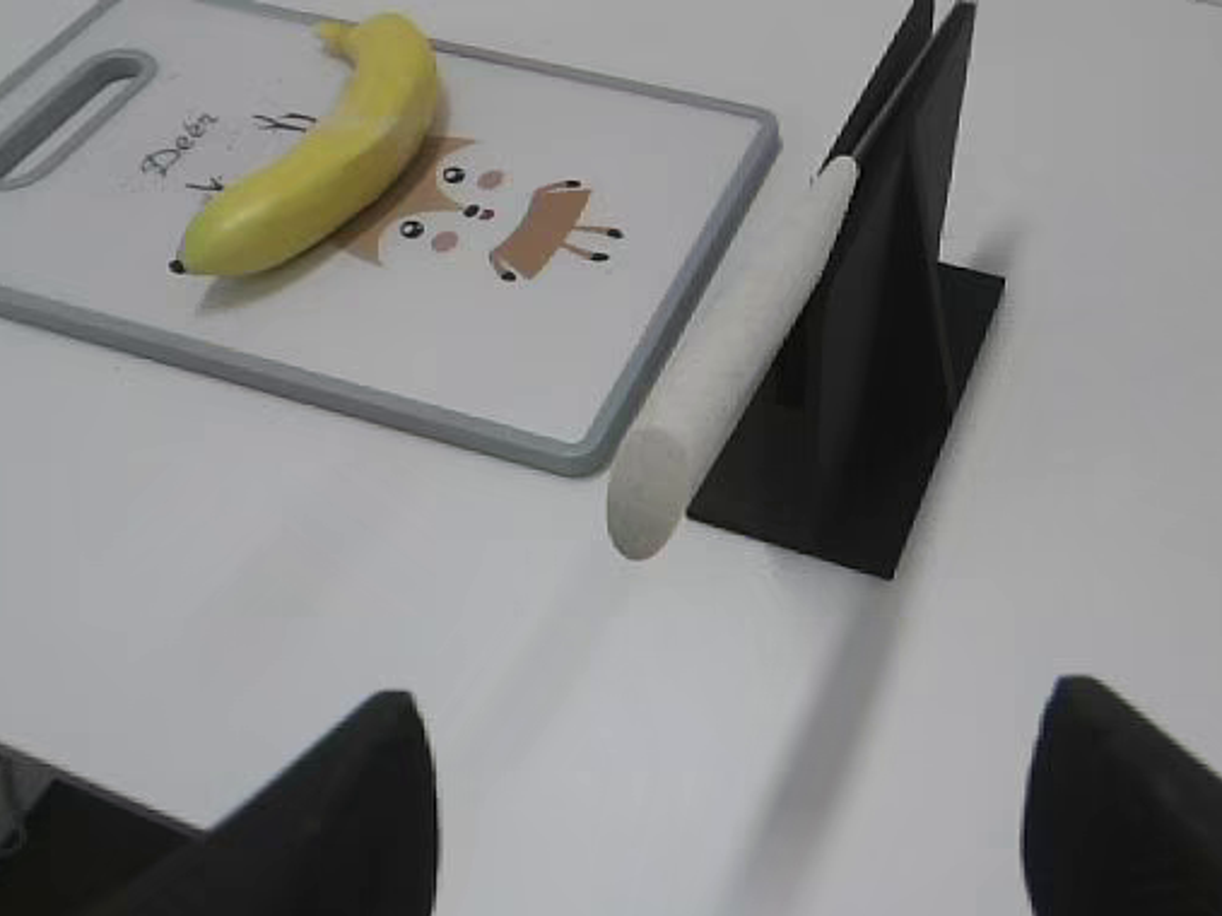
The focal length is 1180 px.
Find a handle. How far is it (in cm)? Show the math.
Pixel: (721, 362)
Edges: (692, 330), (765, 372)
Size in the image = √((765 − 692)² + (372 − 330)²) = 84 px
True size ≈ 2.0 cm
Distance from the camera = focal length × true size / size in the image = 1180 × 2.0 / 84 = 28.1 cm
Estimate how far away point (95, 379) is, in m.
0.469
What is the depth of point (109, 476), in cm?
44.0
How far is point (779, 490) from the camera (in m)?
0.398
